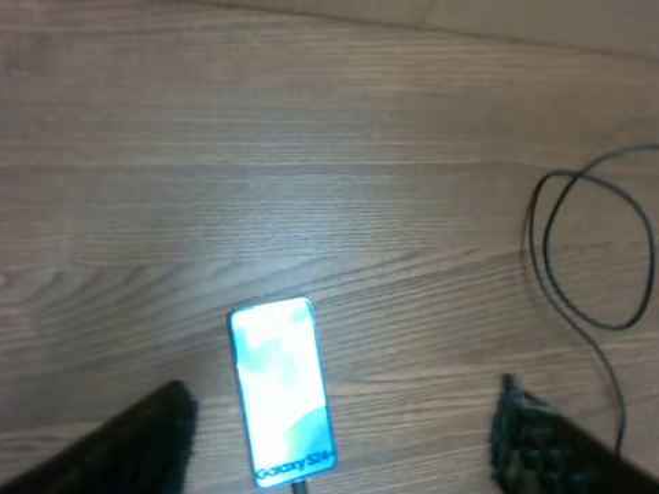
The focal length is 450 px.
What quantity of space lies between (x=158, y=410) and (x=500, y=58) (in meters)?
0.571

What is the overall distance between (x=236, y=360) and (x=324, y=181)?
7.48 inches

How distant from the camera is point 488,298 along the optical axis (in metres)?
0.482

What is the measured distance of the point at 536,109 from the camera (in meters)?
0.535

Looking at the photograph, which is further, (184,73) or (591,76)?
(591,76)

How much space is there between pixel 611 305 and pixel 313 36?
468mm

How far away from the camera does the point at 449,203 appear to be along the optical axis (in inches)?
19.09

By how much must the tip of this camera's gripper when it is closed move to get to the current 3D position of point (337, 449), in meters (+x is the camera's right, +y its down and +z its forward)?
(0.004, 0.156, 0.322)

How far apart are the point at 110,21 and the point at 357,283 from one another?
0.336m

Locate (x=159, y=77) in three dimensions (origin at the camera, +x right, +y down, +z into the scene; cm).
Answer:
(-15.7, -15.8, 42.1)

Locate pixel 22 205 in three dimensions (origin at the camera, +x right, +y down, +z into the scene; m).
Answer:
(-0.253, -0.035, 0.379)

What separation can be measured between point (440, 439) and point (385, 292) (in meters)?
0.159

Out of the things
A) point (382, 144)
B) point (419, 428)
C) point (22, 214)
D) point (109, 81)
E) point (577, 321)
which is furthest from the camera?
point (577, 321)

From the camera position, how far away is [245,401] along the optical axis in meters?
0.396

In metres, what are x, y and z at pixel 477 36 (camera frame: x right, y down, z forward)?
(0.178, -0.253, 0.526)

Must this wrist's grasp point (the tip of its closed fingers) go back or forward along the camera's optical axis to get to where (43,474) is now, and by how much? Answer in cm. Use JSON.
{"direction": "back", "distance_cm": 3.5}

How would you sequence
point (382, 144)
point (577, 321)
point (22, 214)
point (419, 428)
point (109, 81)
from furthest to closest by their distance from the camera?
point (577, 321) → point (382, 144) → point (419, 428) → point (109, 81) → point (22, 214)

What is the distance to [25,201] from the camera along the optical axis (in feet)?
1.245

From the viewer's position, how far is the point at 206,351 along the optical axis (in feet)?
1.311

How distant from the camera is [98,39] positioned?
412 mm

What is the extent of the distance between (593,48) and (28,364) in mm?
719

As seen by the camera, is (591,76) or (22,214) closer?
(22,214)

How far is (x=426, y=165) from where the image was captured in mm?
483

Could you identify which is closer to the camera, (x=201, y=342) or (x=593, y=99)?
(x=201, y=342)

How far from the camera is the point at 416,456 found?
17.19 inches

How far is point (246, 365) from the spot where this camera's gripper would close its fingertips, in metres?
0.321

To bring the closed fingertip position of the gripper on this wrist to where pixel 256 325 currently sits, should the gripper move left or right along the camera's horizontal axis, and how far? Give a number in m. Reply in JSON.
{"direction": "left", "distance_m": 0.069}
